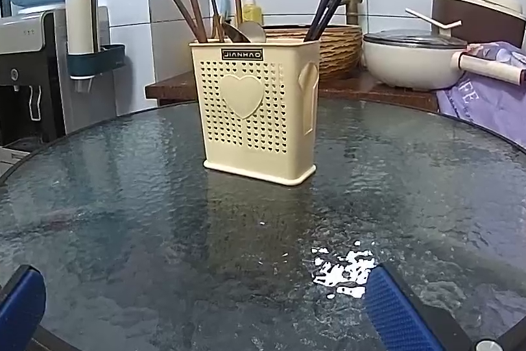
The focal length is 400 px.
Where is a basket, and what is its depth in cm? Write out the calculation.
Pixel: (259, 90)
Endpoints: (254, 43), (254, 177)
Size in pixels = 177 - 43 = 134 px
Real size ≈ 15.4 cm
Depth = focal length × real size / size in pixels = 400 × 15.4 / 134 = 46.0 cm
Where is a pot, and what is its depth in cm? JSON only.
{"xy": [414, 61], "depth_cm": 81.5}
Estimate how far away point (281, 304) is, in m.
0.26
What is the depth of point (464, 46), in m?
0.80
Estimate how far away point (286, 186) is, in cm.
44.0
